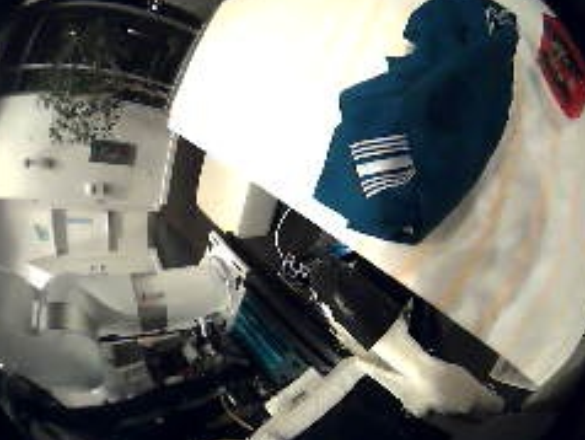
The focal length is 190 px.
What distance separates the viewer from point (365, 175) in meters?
0.21

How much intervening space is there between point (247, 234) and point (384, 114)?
3.115ft

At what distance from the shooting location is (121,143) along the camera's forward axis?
1.94m

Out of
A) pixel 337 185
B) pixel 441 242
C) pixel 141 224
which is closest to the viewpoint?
pixel 441 242

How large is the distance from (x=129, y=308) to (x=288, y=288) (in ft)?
0.79

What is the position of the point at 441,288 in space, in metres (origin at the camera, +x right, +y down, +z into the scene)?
(0.180, 0.084, 0.182)

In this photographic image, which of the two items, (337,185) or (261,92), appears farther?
(261,92)

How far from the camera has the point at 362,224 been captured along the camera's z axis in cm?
22.8

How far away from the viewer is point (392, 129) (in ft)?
0.57

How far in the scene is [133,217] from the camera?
2.65 m

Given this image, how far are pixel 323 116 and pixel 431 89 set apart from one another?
196 millimetres

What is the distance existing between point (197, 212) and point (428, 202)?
2220 mm

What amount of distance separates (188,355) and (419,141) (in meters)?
0.56

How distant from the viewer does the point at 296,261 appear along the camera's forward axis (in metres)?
0.30

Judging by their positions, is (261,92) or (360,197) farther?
(261,92)

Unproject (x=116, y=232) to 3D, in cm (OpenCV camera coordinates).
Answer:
(-311.6, 24.7, 248.0)

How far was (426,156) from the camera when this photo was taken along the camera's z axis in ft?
0.43

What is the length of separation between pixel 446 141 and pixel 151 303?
40.1cm

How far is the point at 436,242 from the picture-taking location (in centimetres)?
18.9

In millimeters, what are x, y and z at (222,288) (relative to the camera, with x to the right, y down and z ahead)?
(-124, 124, 309)

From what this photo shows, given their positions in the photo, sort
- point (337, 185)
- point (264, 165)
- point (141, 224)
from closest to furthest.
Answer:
point (337, 185)
point (264, 165)
point (141, 224)

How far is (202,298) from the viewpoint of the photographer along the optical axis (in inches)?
11.09

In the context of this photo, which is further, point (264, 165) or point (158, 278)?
point (264, 165)
